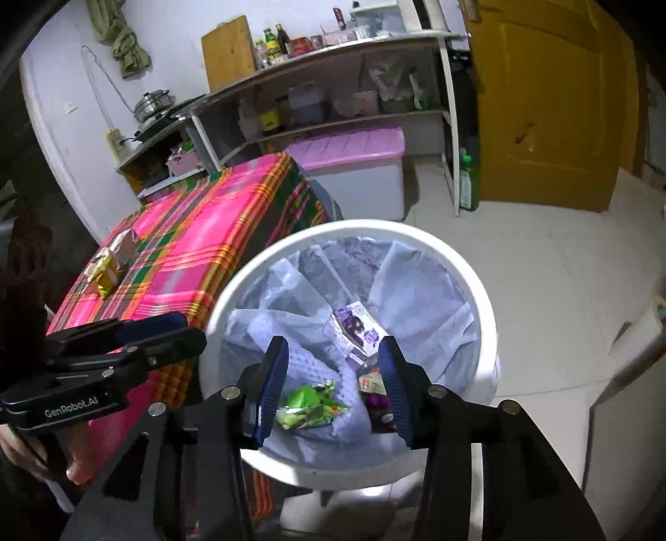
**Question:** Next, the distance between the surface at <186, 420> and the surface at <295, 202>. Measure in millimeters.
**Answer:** 423 mm

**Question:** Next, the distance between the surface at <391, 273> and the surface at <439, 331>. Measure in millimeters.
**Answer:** 83 mm

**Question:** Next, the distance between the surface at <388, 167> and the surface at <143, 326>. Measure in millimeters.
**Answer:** 867 mm

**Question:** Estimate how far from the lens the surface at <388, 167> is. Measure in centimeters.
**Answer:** 82.5 cm

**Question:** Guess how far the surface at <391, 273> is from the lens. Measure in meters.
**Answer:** 0.275 m

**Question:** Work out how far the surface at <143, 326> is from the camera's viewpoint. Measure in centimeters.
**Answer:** 15.1 cm

